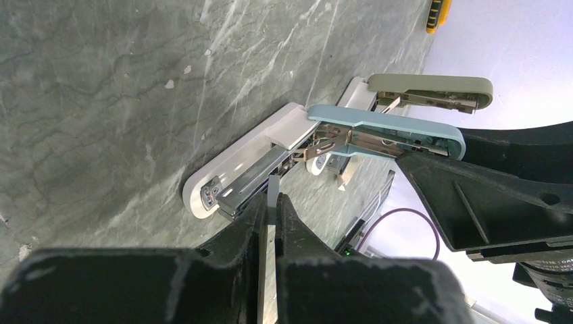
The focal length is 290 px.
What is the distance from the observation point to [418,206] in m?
0.743

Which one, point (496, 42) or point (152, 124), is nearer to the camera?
point (152, 124)

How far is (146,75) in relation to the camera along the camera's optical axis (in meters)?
0.116

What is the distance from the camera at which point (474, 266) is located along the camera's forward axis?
0.718m

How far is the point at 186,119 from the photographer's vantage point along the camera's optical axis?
141mm

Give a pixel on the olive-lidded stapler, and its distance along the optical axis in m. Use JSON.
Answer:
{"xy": [432, 84], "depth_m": 0.253}

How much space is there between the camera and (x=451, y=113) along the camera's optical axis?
0.592 m

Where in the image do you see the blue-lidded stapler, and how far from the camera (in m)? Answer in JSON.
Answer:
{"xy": [250, 145], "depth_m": 0.178}

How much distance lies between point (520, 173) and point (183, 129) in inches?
8.46

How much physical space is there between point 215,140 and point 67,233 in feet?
0.260

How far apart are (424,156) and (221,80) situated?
0.125 m

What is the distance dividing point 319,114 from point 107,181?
0.415ft

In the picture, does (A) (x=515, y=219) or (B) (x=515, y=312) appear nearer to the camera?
(A) (x=515, y=219)

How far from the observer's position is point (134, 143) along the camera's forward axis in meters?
0.123

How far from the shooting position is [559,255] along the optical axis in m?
0.178

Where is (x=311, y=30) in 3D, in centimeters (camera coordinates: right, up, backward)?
(1.8, 9.0, -19.7)

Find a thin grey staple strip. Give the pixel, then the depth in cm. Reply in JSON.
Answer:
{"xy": [273, 190], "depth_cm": 14.5}

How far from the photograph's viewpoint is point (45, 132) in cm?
9.5

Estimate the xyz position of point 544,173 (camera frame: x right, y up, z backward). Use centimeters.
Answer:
(16.9, -0.6, -18.8)

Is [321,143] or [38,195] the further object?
[321,143]
